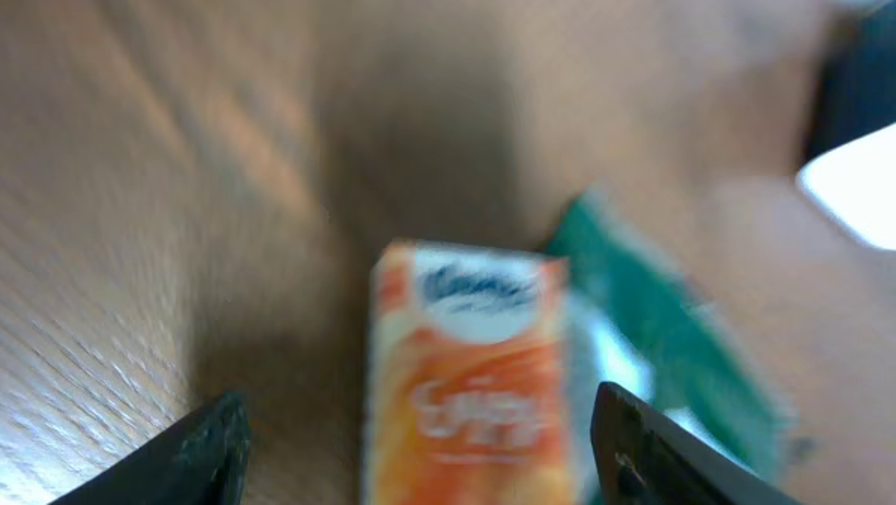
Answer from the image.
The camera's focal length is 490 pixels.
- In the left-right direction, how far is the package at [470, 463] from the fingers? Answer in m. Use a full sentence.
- Seen from the wrist camera, the package at [470, 463] is offset from the fingertips by 0.014 m to the right.
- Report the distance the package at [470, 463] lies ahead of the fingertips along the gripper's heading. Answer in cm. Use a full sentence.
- Ignoring sideways offset, the package at [470, 463] is ahead of the fingertips along the gripper's pointing direction by 1.0 cm.
